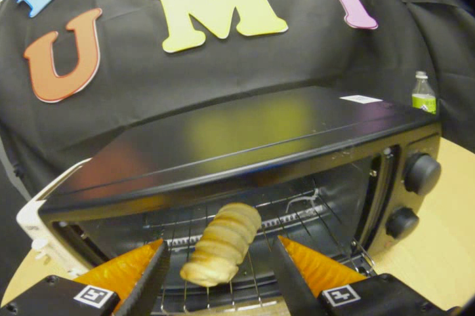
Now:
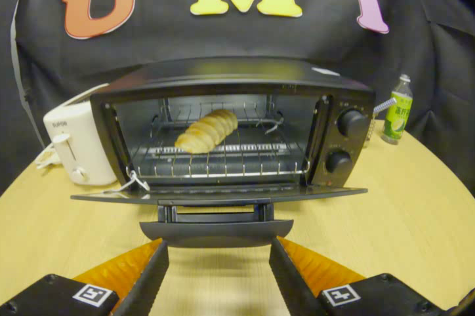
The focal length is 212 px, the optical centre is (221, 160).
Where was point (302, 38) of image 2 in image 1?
[295, 56]
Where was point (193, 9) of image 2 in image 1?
[166, 46]
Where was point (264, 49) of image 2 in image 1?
[259, 79]
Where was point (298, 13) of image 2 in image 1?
[284, 27]
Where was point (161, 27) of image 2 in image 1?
[134, 76]
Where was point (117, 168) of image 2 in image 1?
hidden
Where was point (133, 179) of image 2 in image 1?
hidden
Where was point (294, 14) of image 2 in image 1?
[280, 29]
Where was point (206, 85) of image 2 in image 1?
[196, 180]
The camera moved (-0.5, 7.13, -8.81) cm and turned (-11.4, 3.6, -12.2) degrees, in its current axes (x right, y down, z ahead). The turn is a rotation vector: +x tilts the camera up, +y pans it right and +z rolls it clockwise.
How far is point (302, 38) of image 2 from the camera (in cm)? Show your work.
Same point in image 1: (295, 56)
Lens distortion: too large to triangulate
Estimated depth: about 50.7 cm
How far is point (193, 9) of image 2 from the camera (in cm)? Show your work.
Same point in image 1: (166, 46)
Lens distortion: too large to triangulate
Estimated depth: about 46.0 cm
